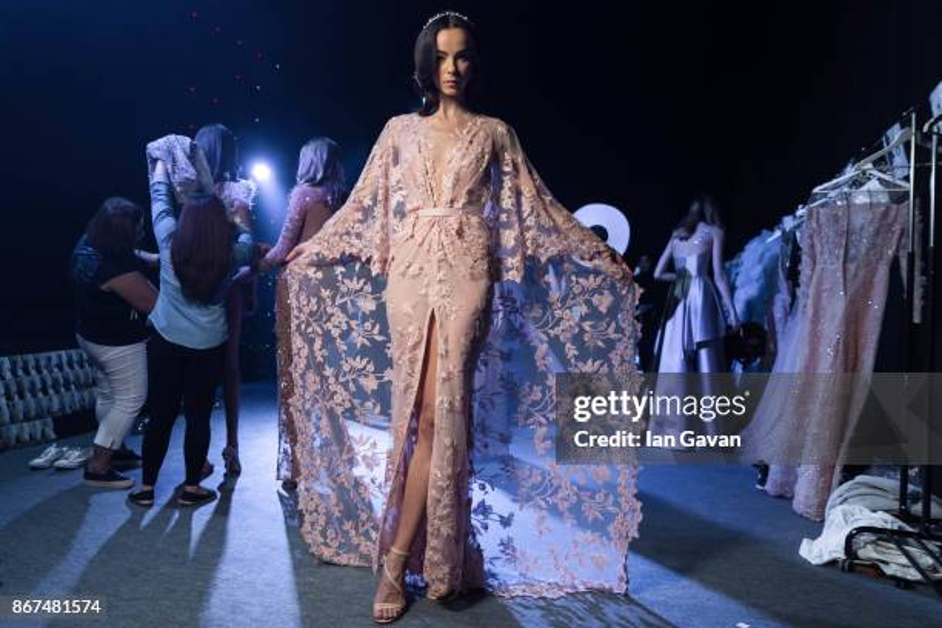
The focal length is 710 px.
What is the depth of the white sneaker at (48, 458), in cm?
360.5
